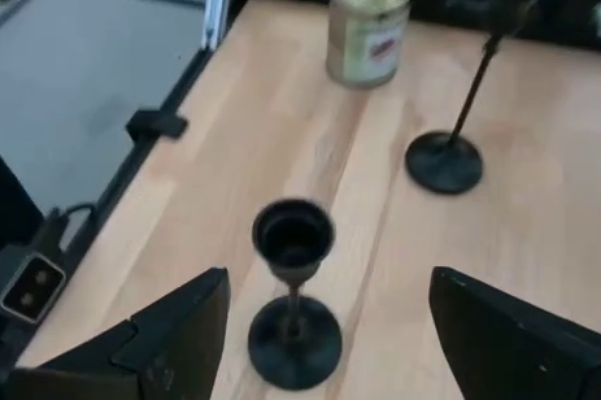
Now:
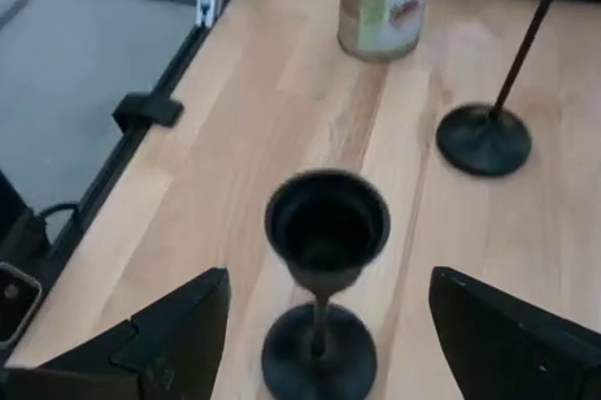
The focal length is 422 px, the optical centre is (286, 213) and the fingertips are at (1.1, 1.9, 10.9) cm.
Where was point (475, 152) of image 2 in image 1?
[436, 173]
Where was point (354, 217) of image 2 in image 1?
[314, 232]
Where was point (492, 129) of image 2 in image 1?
[451, 153]
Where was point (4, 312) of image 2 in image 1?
[36, 293]
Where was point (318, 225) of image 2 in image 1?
[289, 236]
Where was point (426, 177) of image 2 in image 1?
[394, 192]
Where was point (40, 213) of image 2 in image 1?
[65, 211]
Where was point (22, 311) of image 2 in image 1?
[49, 293]
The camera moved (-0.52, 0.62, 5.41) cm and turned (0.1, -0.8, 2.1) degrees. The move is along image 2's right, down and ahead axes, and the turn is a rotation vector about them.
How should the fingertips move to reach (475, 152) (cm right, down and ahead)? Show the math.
In image 1: (436, 173)
Lens distortion: small
Corrected for the turn = (436, 173) rotated by (-0.1, 0.8, -2.1) degrees = (441, 168)
Parallax in x = 441 - 475 = -34 px
Pixels from centre = 441 - 286 = 155 px
Depth = (focal length * move right - pixels from centre * move ahead) / parallax = (422 * (-0.52) - 155 * 5.41) / (-34) = (-219.44 - 838.55) / (-34) = -1057.99 / (-34) = 31.1 cm
Right of the camera = (x - centre x) * depth / focal length = (475 - 286) * 31.1 / 422 = 13.9 cm
Down from the camera = (y - centre y) * depth / focal length = (152 - 213) * 31.1 / 422 = -4.5 cm
From the fingertips = (right, down, depth) - fingertips = (13.9, -4.5, 31.1) - (1.1, 1.9, 10.9) = (12.8, -6.4, 20.2) cm
Between the fingers? no
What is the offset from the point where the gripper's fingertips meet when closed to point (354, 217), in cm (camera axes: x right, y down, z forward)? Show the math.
In image 1: (314, 232)
Lens distortion: small
Corrected for the turn = (314, 232) rotated by (-0.1, 0.8, -2.1) degrees = (321, 232)
Parallax in x = 321 - 354 = -33 px
Pixels from centre = 321 - 286 = 35 px
Depth = (focal length * move right - pixels from centre * move ahead) / parallax = (422 * (-0.52) - 35 * 5.41) / (-33) = (-219.44 - 189.35) / (-33) = -408.79 / (-33) = 12.4 cm
Right of the camera = (x - centre x) * depth / focal length = (354 - 286) * 12.4 / 422 = 2.0 cm
Down from the camera = (y - centre y) * depth / focal length = (217 - 213) * 12.4 / 422 = 0.1 cm
From the fingertips = (right, down, depth) - fingertips = (2.0, 0.1, 12.4) - (1.1, 1.9, 10.9) = (0.9, -1.8, 1.5) cm
Between the fingers? no
